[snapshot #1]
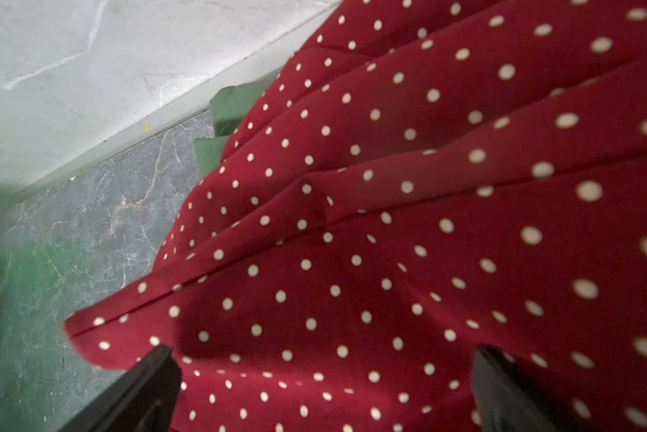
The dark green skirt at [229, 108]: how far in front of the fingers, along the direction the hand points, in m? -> 0.124 m from the fingertips.
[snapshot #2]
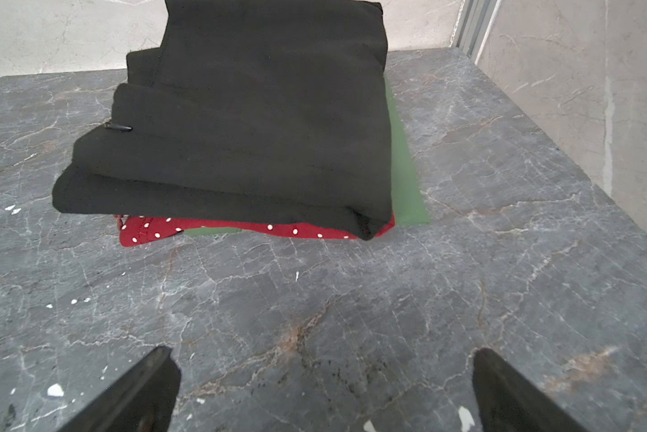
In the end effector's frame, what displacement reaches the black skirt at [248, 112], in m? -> About 0.054 m to the left, 0.040 m up and 0.137 m forward.
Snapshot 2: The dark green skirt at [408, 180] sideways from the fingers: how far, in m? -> Just about 0.066 m to the right.
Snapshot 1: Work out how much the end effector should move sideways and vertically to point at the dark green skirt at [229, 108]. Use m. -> Move 0.062 m to the left and 0.045 m up.
